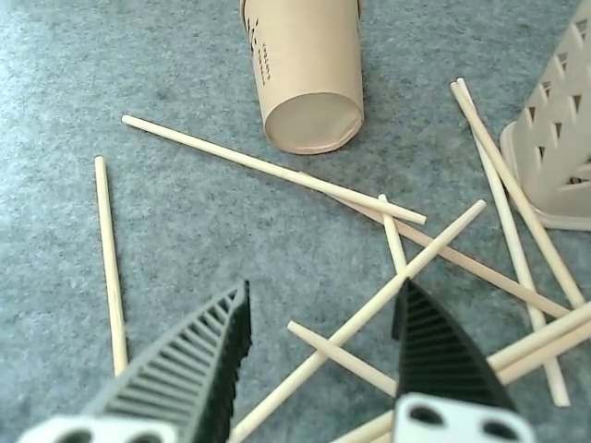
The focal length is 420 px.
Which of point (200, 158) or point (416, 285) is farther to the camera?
point (200, 158)

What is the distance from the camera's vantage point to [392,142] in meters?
0.21

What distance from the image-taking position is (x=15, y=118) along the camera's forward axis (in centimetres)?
22.2

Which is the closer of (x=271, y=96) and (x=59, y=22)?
(x=271, y=96)

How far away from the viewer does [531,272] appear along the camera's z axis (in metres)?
0.18

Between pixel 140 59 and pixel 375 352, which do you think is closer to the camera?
pixel 375 352

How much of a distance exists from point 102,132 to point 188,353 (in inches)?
6.24

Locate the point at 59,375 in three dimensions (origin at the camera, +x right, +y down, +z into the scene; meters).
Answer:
(-0.090, 0.061, 0.166)

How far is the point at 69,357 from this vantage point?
0.17 metres

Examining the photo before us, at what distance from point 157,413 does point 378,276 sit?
119 mm

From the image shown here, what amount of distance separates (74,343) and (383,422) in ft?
0.41

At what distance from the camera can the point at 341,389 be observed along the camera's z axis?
162mm

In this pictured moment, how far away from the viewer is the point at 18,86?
9.10 inches

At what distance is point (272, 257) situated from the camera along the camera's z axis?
0.603 ft

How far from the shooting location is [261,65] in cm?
18.2

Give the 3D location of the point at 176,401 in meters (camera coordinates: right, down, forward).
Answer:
(-0.021, 0.035, 0.082)

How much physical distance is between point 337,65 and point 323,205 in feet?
0.20

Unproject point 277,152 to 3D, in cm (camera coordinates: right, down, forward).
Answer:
(-0.5, -3.3, 20.8)

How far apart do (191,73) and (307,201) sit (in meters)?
0.10

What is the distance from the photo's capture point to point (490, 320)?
6.76 inches

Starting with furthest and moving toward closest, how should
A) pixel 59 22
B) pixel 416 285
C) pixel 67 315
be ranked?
pixel 59 22, pixel 67 315, pixel 416 285

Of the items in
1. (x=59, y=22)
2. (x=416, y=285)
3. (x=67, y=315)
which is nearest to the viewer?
(x=416, y=285)

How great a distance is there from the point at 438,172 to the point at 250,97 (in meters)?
0.10
